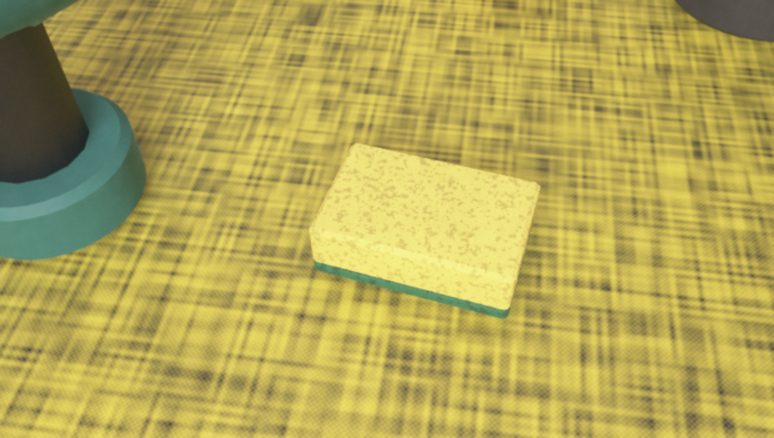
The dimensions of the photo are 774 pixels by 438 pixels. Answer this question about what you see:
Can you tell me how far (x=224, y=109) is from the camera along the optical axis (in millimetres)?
409

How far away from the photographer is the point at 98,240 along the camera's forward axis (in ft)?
1.133

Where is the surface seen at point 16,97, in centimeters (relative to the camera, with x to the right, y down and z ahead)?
(-14.6, -4.8, 29.8)

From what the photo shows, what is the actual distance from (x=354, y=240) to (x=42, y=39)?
0.148 m

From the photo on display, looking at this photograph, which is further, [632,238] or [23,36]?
[632,238]

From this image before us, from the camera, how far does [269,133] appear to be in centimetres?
39.6

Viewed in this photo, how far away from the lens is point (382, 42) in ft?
1.461

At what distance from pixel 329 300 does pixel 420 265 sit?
0.045m

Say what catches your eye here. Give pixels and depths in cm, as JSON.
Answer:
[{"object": "sponge", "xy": [425, 229], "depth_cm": 31.4}]

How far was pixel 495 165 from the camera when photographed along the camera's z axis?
37.8 cm

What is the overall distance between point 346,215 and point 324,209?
0.010 meters

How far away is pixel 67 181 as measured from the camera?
327 millimetres

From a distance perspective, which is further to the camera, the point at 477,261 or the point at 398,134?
the point at 398,134

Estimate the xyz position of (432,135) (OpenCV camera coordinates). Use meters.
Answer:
(0.024, -0.043, 0.393)

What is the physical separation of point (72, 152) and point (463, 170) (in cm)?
17.3

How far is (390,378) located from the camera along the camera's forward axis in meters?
0.302

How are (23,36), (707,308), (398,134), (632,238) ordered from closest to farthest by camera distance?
(23,36)
(707,308)
(632,238)
(398,134)

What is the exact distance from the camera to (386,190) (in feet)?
1.079
